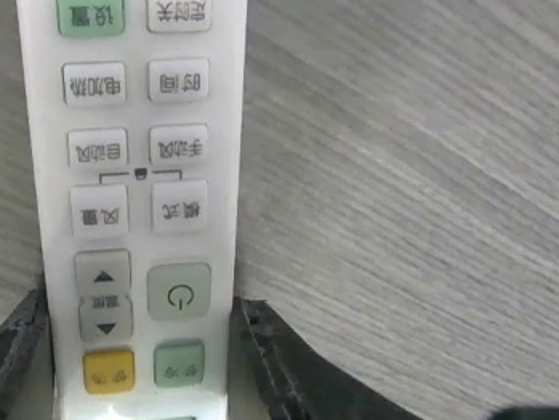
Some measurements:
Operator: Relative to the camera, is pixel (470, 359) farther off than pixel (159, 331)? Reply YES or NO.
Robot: YES
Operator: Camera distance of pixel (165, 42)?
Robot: Approximately 11.2 cm
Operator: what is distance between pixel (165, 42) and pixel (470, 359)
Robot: Approximately 11.8 cm
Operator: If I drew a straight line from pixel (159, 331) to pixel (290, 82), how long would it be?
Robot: Approximately 5.5 cm
